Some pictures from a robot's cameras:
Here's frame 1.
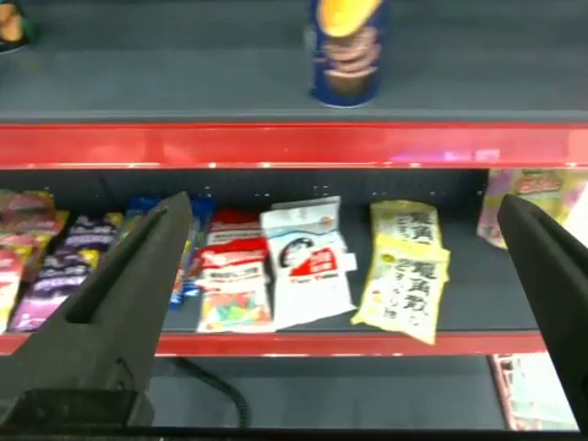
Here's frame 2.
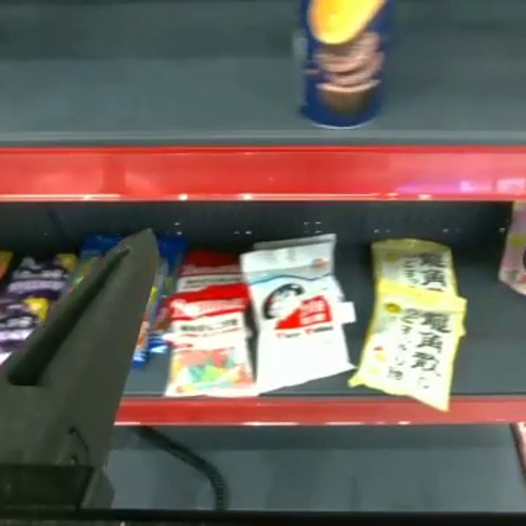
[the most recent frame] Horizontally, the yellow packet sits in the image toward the right.
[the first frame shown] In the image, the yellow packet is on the right.
